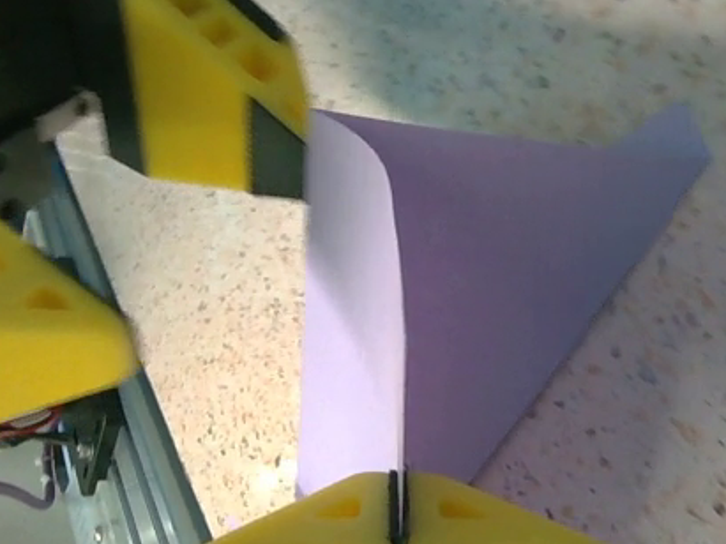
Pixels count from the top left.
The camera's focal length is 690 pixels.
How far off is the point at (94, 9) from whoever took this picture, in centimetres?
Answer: 16.7
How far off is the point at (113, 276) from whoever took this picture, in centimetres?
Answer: 45.6
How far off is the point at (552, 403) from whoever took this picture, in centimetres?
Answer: 15.7
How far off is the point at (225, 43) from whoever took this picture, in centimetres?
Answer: 16.7
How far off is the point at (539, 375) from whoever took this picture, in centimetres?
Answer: 15.3
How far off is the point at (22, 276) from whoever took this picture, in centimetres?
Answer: 11.5
